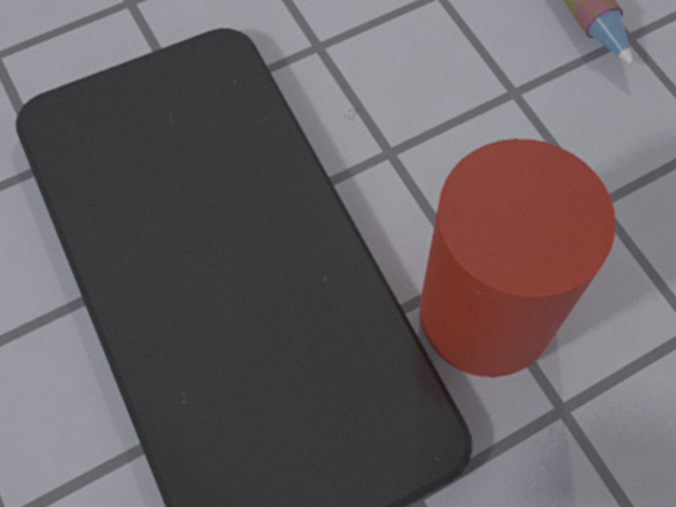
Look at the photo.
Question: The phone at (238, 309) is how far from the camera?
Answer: Roughly 211 millimeters

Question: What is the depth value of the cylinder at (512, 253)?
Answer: Roughly 162 millimeters

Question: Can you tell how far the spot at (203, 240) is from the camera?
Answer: Roughly 220 millimeters

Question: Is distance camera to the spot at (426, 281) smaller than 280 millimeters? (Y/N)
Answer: Y

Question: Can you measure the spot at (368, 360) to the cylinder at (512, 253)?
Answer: Roughly 58 millimeters

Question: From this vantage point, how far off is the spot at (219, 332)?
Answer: Roughly 209 millimeters

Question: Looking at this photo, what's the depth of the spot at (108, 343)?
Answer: Roughly 208 millimeters

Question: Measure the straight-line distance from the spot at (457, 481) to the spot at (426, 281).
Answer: Roughly 52 millimeters

